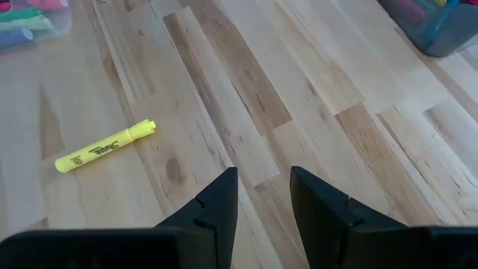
1. To make more packing room between the gripper and the yellow marker at <72, 161>, which direction should the yellow marker at <72, 161> be pushed, as seen from the camera, left or right?
left
2. Sharing only one half of the picture, left or right, which half would mostly leave out the purple marker at <16, 36>?
right
3. Is the horizontal gap from the yellow marker at <72, 161> to the right edge bigger than half the image width?
yes
4. If this photo were rotated 180 degrees, which would then sit nearer the top edge, the purple marker at <16, 36> or the yellow marker at <72, 161>?
the yellow marker
